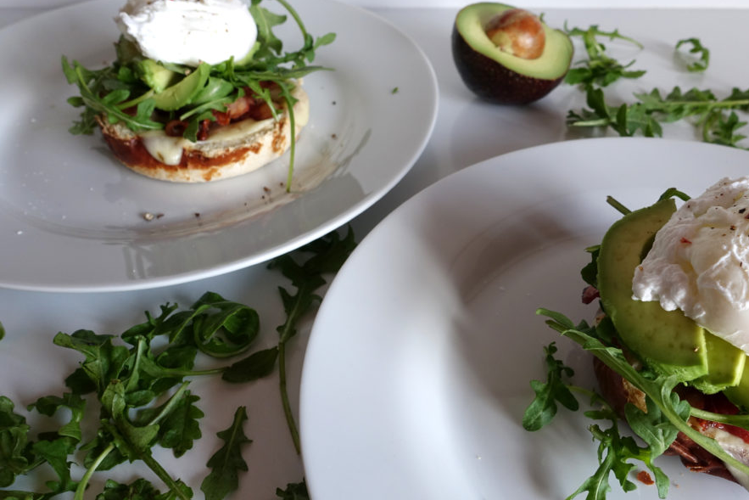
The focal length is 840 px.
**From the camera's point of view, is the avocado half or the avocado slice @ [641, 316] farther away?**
The avocado half.

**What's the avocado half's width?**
Approximately 0.064 m.

